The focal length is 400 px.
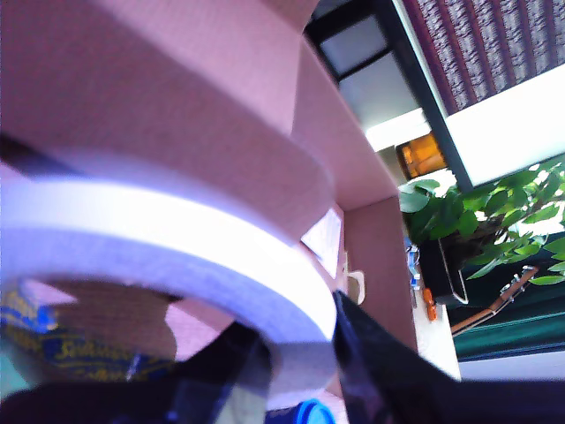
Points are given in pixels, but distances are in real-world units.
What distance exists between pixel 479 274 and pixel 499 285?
0.41 metres

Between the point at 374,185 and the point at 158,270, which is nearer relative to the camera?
the point at 158,270

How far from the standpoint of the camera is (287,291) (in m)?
0.08

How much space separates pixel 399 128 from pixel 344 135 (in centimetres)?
34.8

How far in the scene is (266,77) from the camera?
0.24m

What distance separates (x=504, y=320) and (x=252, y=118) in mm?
1240

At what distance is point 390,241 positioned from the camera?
0.40m

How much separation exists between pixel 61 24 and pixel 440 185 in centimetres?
66.8

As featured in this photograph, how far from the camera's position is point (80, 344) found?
0.16m

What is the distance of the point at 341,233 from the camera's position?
1.419 feet

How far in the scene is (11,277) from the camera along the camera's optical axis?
7.6 centimetres

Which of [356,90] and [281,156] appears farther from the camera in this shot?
[356,90]

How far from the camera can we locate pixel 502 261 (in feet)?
2.30

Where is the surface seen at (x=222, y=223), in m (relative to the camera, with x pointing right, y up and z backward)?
(-0.014, -0.001, -0.078)

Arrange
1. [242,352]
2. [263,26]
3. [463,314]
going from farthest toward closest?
[463,314]
[263,26]
[242,352]

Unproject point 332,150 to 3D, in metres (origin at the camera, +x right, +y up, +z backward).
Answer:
(0.038, 0.066, -0.377)

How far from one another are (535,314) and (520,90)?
88.7 centimetres

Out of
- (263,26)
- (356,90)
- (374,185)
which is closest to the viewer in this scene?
(263,26)

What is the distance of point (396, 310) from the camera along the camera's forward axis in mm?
360

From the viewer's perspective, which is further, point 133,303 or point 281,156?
point 133,303

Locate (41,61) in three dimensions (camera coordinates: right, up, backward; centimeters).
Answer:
(-6.4, 4.1, -10.2)

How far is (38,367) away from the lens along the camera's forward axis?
0.14 meters

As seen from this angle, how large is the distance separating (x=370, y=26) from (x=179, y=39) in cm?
37.8
